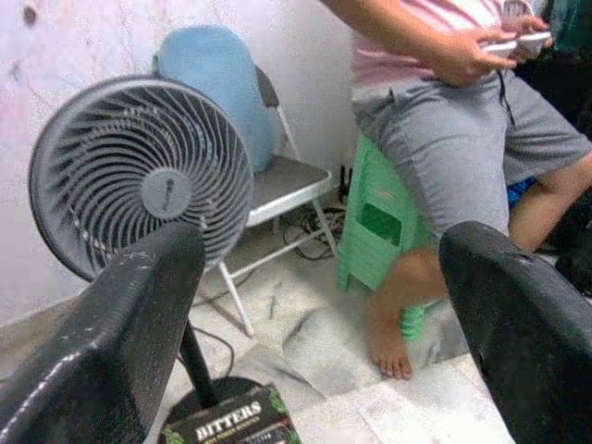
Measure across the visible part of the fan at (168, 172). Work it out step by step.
True size ≈ 25.9 cm
Endpoints: (30, 185), (249, 166)
Size in pixels = √((249 − 30)² + (185 − 166)²) = 220 px
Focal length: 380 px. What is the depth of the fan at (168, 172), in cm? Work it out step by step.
Depth = focal length × true size ÷ size in pixels = 380 × 25.9 ÷ 220 = 44.7 cm
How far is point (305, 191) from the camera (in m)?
1.08
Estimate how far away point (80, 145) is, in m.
0.40
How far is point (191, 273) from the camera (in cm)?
9.4
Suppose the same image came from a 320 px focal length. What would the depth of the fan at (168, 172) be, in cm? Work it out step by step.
Depth = focal length × true size ÷ size in pixels = 320 × 25.9 ÷ 220 = 37.7 cm
